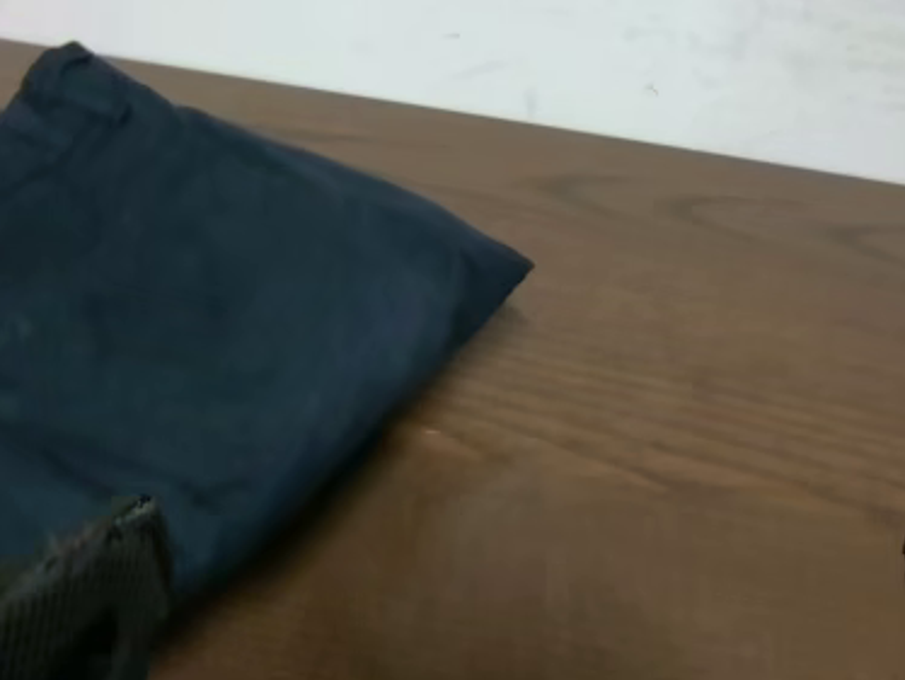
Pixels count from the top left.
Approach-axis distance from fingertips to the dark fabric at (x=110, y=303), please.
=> approx. 16.7 centimeters
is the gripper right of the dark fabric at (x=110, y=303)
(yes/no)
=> yes
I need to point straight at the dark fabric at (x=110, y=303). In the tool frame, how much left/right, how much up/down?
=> 15.1 centimeters left, then 6.3 centimeters down
